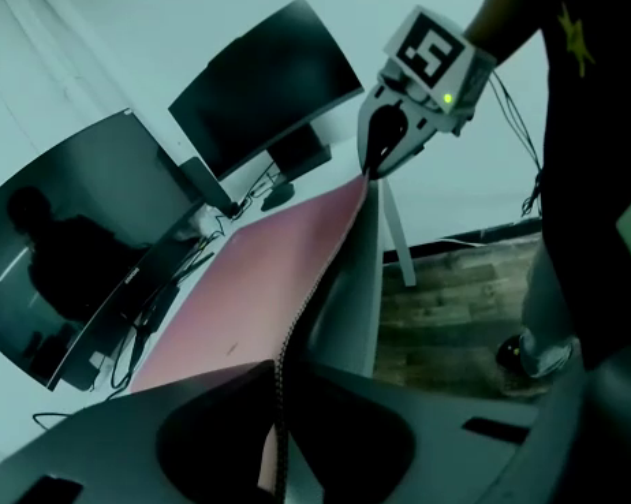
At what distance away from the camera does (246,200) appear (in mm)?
723

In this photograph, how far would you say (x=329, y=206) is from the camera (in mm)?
343

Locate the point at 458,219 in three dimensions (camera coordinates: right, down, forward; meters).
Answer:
(0.697, -0.163, 0.942)

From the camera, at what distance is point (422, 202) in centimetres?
93.7

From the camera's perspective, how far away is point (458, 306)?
840mm

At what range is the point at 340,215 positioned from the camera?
30.1cm

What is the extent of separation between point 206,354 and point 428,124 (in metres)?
0.362

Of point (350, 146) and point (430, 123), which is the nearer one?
point (430, 123)

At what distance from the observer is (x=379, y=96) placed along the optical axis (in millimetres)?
221

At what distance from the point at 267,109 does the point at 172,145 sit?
16.79 inches

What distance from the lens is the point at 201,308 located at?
30.9cm

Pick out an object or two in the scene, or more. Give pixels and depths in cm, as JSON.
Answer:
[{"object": "mat", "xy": [243, 287], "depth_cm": 28.5}]

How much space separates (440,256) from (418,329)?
0.435m

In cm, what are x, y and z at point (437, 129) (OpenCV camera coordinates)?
(13.4, -13.0, 19.6)

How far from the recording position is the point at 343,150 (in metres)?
0.600

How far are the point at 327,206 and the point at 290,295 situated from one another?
0.581 feet

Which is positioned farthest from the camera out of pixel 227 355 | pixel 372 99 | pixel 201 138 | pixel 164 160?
pixel 201 138

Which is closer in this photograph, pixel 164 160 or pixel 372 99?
pixel 372 99
